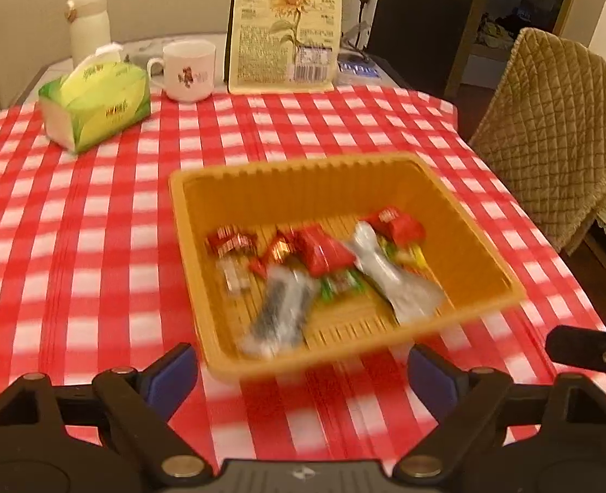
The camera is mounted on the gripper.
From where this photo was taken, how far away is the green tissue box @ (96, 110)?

45.6 centimetres

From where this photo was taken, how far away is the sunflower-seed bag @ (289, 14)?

60.4 centimetres

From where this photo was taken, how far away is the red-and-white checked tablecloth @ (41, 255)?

35.2 centimetres

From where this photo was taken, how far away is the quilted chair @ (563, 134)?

79.4 centimetres

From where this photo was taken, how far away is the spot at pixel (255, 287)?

36.3 centimetres

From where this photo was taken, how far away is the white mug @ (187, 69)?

55.1 centimetres

